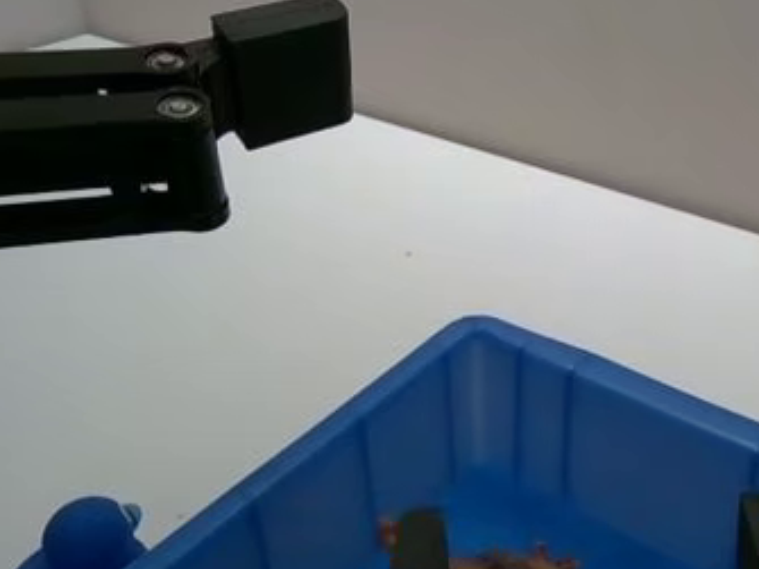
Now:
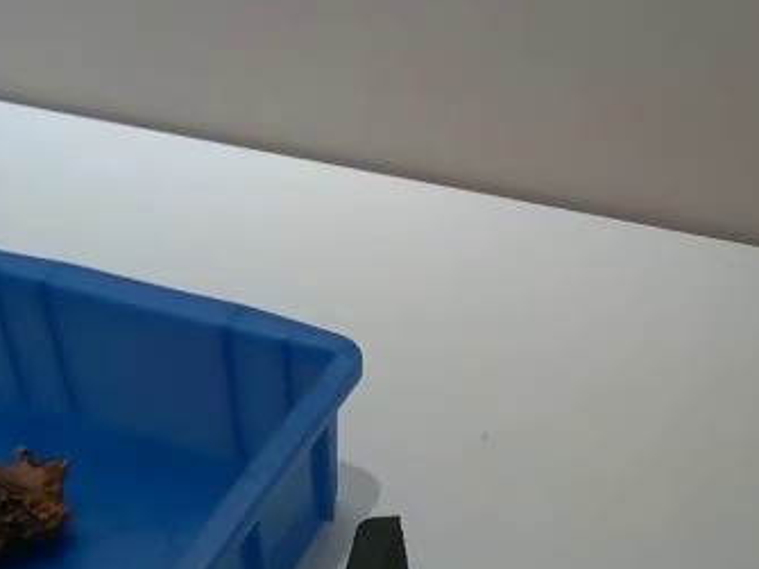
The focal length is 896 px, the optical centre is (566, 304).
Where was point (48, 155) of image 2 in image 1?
[508, 204]
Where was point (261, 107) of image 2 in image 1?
[711, 172]
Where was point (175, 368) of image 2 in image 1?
[688, 480]
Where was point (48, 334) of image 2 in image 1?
[561, 420]
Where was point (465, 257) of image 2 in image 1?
out of view
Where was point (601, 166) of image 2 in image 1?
out of view
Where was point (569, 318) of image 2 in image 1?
out of view
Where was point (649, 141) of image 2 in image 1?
out of view
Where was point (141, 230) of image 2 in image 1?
[599, 293]
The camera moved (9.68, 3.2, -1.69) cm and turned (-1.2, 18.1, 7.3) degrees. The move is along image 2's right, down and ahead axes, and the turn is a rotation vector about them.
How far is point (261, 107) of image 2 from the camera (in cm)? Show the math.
Same point in image 1: (711, 172)
Lens distortion: small
Without the rotation = (711, 172) rotated by (1.2, -18.1, -7.3) degrees = (407, 153)
Parallax in x = 407 - 261 = 146 px
Pixels from centre = 407 - 566 = -159 px
Depth = (focal length × move right - pixels from centre × move ahead) / parallax = (896 × 9.68 - (-159) × (-1.69)) / 146 = (8673.28 - 268.71) / 146 = 8404.57 / 146 = 57.6 cm
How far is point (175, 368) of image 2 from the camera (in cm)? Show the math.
Same point in image 1: (688, 480)
Lens distortion: small
Without the rotation = (688, 480) rotated by (1.2, -18.1, -7.3) degrees = (424, 462)
Parallax in x = 424 - 175 = 249 px
Pixels from centre = 424 - 566 = -142 px
Depth = (focal length × move right - pixels from centre × move ahead) / parallax = (896 × 9.68 - (-142) × (-1.69)) / 249 = (8673.28 - 239.98) / 249 = 8433.3 / 249 = 33.9 cm
